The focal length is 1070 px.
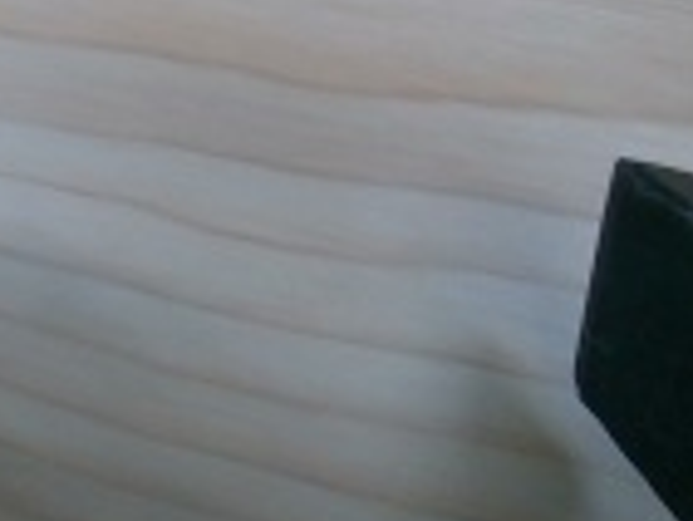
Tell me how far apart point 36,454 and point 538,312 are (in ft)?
0.184

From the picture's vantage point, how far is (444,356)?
120 millimetres

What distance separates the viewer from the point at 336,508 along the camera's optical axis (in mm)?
112

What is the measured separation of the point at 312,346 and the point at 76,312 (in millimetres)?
26

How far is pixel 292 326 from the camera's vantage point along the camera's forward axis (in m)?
0.118

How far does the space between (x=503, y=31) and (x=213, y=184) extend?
4.2cm

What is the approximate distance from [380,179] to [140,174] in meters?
0.028

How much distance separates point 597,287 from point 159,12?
0.064 m

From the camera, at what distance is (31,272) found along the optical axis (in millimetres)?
116

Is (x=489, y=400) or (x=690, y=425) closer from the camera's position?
(x=690, y=425)

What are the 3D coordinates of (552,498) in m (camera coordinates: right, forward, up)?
(0.020, 0.116, -0.024)

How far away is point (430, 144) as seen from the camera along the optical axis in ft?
0.425

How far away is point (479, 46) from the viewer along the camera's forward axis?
13.6 centimetres

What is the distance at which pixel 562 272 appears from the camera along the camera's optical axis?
0.126 m

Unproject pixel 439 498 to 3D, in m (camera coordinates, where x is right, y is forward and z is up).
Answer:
(0.009, 0.114, -0.024)

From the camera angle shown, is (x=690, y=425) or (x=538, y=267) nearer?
(x=690, y=425)

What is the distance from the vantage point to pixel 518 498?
115 millimetres

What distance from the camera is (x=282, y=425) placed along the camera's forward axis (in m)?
0.114

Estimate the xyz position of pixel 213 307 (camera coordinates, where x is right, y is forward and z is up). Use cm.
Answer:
(-1.5, 11.8, -0.5)

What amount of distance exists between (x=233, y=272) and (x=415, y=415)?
0.024 m
